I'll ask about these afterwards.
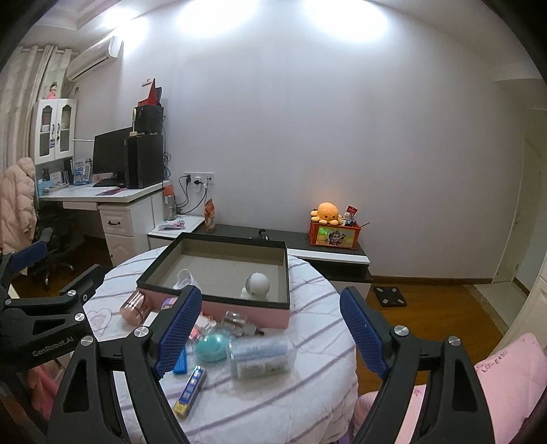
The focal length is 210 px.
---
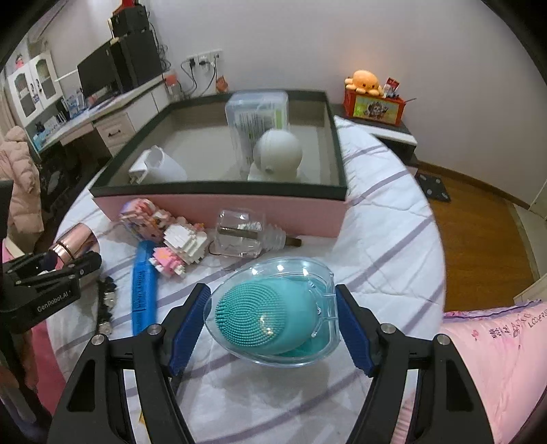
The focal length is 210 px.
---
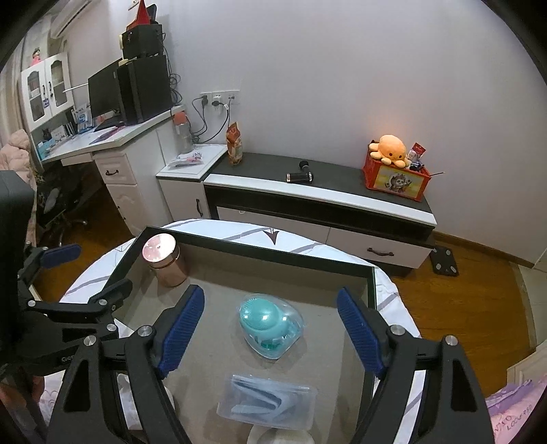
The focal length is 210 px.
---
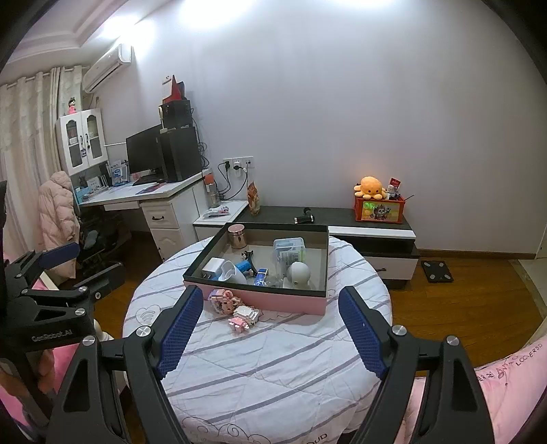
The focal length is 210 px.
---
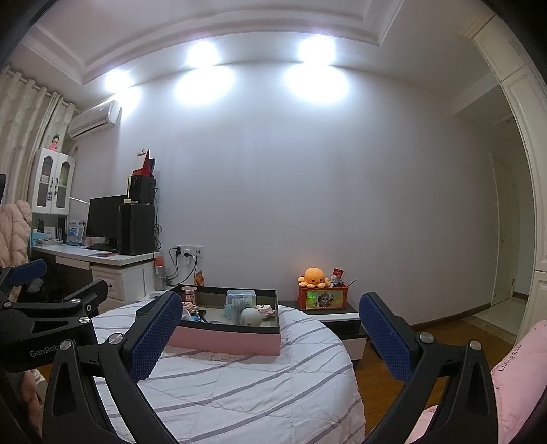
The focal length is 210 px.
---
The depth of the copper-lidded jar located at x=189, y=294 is 51 cm.
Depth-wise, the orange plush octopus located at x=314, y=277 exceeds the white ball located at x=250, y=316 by 99 cm.
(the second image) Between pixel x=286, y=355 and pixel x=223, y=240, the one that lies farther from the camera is pixel x=223, y=240.
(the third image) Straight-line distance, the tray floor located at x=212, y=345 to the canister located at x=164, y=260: 11 cm.
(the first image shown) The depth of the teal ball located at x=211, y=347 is 26 cm.
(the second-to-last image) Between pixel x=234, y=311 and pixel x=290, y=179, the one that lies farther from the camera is pixel x=290, y=179.
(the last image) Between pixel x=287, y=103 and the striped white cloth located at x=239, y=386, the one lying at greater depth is pixel x=287, y=103.
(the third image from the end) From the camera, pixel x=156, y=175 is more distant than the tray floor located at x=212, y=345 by 81 cm.
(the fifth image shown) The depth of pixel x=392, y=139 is 151 cm.
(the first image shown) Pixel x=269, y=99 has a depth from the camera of 123 cm.
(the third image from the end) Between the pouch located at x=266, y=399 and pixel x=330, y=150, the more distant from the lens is pixel x=330, y=150.
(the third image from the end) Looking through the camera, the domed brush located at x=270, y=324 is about 19 cm away.
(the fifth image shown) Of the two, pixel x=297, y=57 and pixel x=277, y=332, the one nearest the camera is pixel x=277, y=332.
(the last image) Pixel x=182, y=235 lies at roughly 156 cm from the camera.
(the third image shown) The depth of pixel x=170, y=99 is 95 cm.
